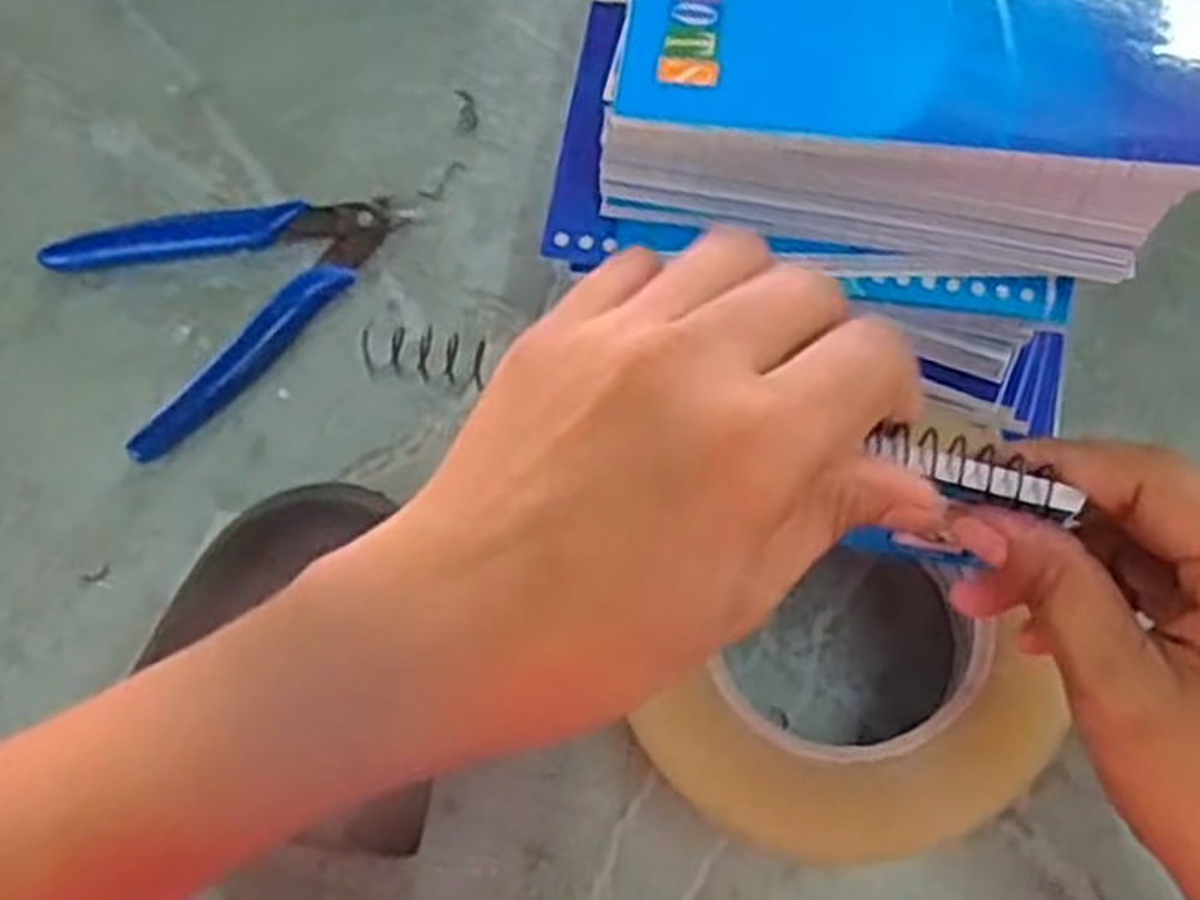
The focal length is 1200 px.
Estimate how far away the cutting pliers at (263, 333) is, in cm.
41.3
